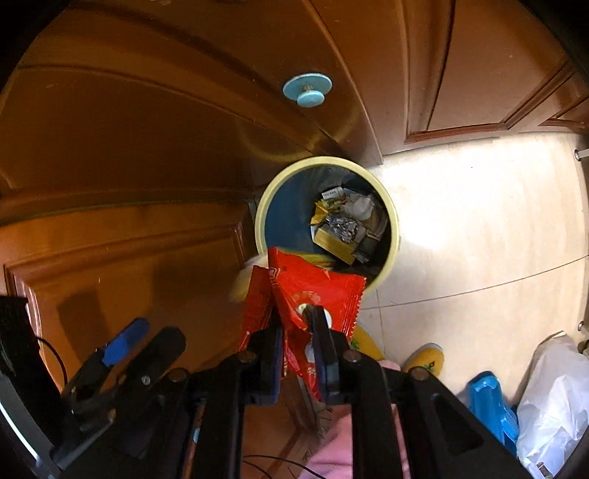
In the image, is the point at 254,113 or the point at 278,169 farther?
the point at 278,169

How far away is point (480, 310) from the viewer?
1.440 feet

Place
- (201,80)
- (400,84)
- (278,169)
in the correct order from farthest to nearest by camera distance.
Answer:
(278,169) → (400,84) → (201,80)

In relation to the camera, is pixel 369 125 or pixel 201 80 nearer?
pixel 201 80

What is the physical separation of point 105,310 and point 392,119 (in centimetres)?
48.7

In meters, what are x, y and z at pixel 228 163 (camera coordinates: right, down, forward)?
(-0.095, -0.127, 0.292)

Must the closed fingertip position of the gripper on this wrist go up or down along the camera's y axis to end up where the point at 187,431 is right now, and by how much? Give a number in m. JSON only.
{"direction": "down", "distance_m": 0.023}

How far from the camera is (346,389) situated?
0.221 feet

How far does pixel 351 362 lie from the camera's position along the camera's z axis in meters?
0.076

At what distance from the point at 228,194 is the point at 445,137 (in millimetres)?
485

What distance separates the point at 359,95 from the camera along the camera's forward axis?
0.167 metres

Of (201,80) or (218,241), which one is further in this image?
(218,241)

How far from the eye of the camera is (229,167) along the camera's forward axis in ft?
1.016

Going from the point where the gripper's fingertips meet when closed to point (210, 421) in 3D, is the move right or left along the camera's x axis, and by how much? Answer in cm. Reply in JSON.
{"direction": "left", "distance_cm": 2.5}

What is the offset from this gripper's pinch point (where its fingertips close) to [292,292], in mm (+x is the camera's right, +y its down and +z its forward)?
(-3, -16, -12)

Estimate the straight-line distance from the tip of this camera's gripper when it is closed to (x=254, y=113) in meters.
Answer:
0.173

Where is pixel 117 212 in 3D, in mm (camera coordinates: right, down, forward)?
(-284, -66, 275)

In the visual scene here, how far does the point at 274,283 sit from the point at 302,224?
41.8cm

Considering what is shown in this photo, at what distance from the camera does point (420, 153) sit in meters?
0.442

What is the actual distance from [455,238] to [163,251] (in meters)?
0.632

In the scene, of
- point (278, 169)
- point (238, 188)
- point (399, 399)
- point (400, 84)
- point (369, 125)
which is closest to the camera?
point (399, 399)

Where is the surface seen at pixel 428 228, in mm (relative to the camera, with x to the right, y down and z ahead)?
(322, -59, 476)

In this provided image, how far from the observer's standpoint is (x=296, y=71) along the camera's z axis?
0.115 m

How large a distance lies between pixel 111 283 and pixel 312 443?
0.881 meters

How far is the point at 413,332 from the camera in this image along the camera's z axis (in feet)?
1.749

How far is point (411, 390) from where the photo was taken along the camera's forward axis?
2.37 inches

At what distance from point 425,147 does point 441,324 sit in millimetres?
455
